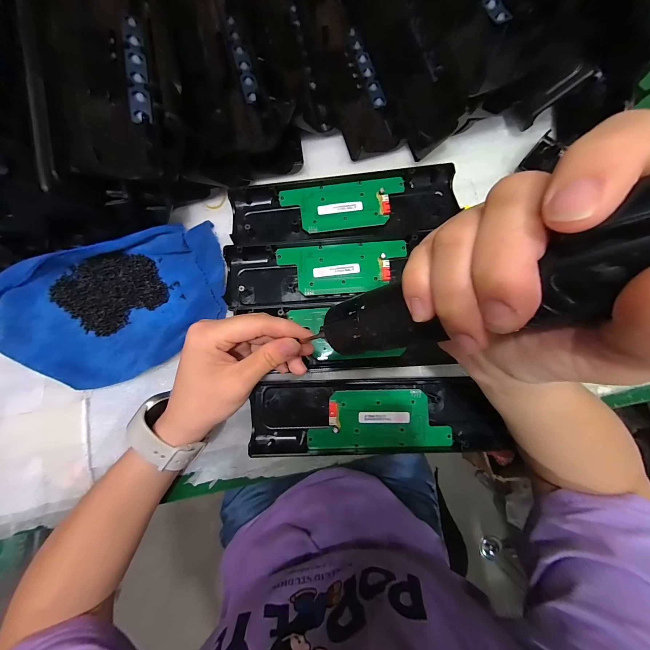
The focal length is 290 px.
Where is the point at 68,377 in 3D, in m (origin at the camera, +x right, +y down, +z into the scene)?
(-0.258, 0.053, 0.290)

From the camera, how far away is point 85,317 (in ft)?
1.014

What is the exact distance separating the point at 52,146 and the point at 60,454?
28.0 cm

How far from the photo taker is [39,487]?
0.283m

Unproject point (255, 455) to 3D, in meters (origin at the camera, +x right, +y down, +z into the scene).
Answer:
(-0.065, 0.121, 0.269)

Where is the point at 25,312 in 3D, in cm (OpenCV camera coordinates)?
(-31.9, -1.4, 30.8)

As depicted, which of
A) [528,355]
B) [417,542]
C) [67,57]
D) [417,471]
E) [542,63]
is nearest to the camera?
[528,355]

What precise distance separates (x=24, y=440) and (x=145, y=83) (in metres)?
0.374

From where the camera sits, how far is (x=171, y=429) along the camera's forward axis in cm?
21.3

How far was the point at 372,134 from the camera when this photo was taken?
0.337 metres

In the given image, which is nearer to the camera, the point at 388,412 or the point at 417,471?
the point at 388,412

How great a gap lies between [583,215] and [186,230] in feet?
1.094

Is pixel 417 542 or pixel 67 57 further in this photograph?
pixel 417 542

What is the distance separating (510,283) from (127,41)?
418 millimetres

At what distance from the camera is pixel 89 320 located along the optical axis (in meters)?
0.308

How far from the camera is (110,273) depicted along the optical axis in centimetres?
31.2

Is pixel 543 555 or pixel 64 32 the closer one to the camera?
pixel 543 555

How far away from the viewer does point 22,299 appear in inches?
12.12

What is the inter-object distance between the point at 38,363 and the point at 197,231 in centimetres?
20.4

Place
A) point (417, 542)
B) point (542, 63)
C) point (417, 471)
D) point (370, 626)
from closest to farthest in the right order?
point (370, 626) < point (542, 63) < point (417, 542) < point (417, 471)

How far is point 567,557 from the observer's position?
20.6 cm

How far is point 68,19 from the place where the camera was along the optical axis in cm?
26.3

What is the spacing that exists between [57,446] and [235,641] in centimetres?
24.1
